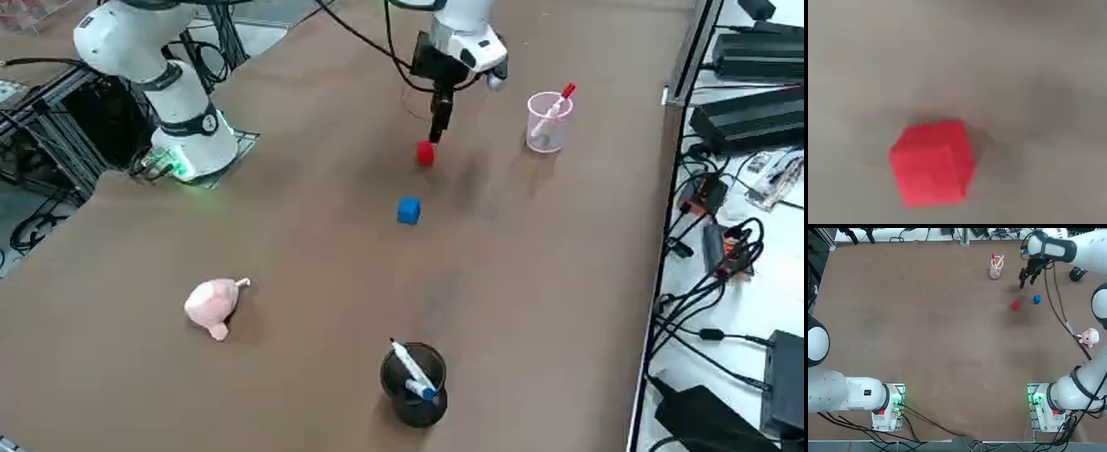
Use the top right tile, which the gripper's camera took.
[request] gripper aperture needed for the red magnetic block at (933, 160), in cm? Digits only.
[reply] 4.8
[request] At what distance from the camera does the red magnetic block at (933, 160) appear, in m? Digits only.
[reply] 0.251
